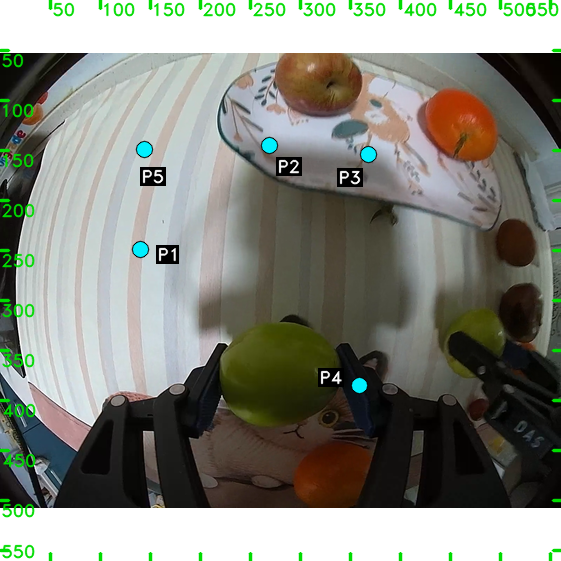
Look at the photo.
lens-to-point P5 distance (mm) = 129
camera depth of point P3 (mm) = 128
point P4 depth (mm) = 76
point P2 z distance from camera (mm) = 122
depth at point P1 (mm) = 130
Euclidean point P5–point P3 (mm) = 186
